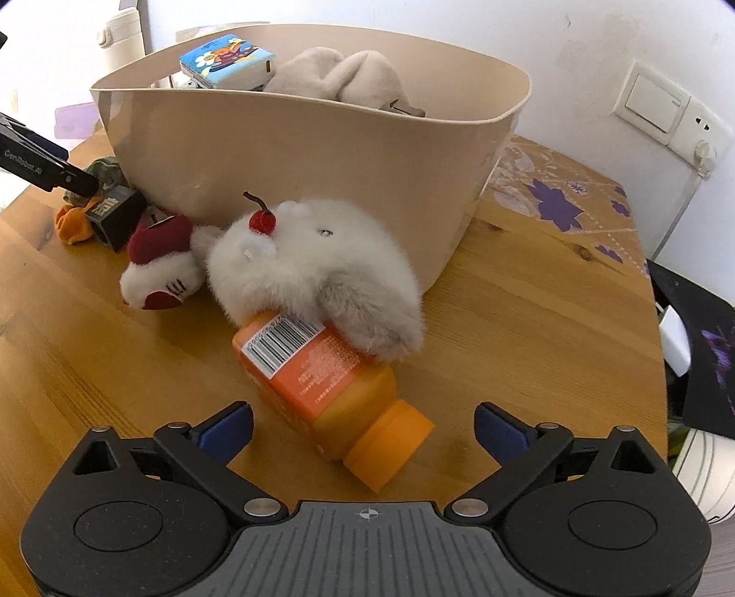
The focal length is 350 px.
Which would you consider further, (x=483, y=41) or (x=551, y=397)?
(x=483, y=41)

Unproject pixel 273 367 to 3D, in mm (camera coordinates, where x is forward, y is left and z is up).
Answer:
(116, 32, -23)

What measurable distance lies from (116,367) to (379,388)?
0.152m

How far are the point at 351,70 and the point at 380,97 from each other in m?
0.034

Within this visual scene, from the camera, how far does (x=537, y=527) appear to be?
0.046m

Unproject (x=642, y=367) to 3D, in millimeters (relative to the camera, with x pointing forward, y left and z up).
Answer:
(187, -194, -44)

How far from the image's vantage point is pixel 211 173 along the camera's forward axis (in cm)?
15.5

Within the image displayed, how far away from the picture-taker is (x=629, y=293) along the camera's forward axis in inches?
9.11

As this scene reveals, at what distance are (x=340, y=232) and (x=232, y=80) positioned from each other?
0.149 m

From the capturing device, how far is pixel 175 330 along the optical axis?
17.7 cm

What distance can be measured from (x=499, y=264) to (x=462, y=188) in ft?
0.366

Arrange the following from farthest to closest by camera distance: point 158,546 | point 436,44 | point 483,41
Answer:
point 483,41 > point 436,44 > point 158,546

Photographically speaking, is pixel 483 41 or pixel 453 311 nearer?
pixel 453 311

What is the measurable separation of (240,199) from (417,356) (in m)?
0.120

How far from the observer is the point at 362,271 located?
118mm

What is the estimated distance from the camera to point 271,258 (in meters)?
0.116

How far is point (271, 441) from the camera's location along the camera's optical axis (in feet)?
0.479

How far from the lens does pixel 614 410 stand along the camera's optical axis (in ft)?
0.545

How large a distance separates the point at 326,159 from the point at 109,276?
0.608 feet

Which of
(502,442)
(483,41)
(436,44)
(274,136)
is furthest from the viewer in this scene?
(483,41)

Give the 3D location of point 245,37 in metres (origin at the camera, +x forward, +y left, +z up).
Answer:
(0.268, 0.123, 0.268)

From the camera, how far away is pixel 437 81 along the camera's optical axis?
0.243m
